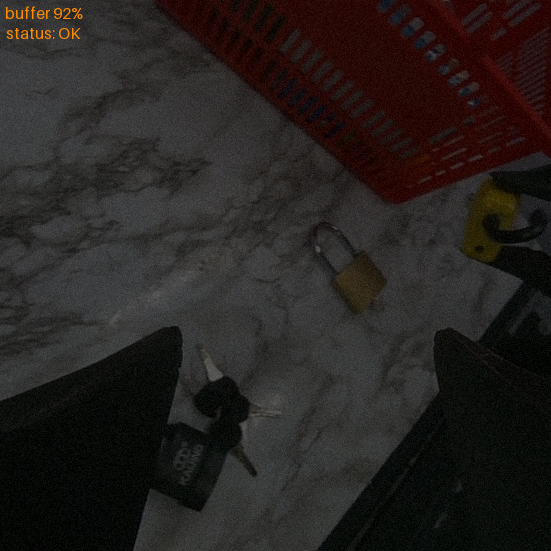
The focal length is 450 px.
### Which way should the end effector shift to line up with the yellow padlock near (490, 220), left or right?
right

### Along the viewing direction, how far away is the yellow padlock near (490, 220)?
28.7 cm

